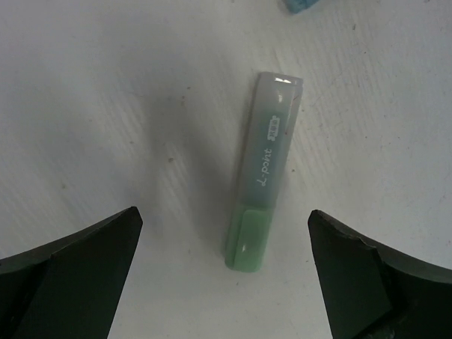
Ignoring sideways offset, the green highlighter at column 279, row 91 is ahead of the fingertips along the approach axis by 58 mm.
The horizontal offset in the image from the tool tip to the green highlighter is 30 mm right.
